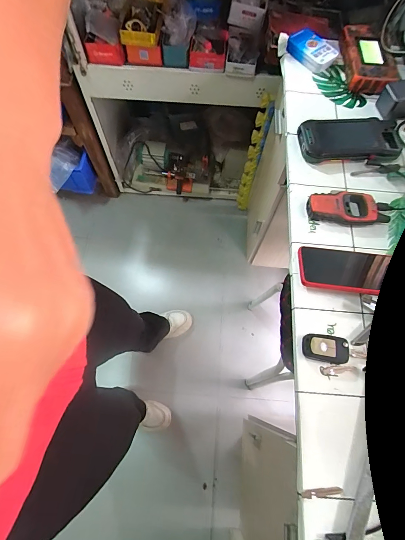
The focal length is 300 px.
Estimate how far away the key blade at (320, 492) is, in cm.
37.2
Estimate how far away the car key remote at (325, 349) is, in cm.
43.3
